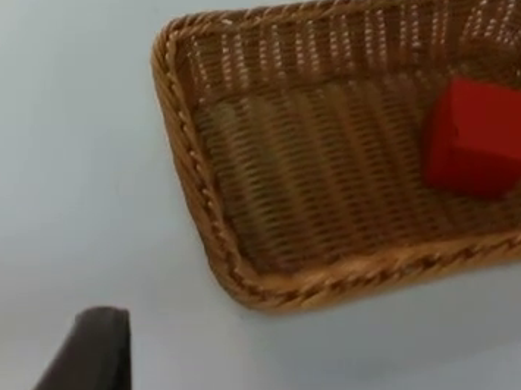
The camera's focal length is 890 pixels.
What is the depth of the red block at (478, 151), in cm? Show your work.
Actual span ≈ 7.0 cm
Edge pixels: (471, 194), (490, 84)
Span in pixels = √((490 − 471)² + (194 − 84)²) = 112 px
Distance = focal length × actual span ÷ span in pixels = 890 × 7.0 ÷ 112 = 55.6 cm
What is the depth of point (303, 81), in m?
0.602
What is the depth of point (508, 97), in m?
0.547
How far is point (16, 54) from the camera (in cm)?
60.4
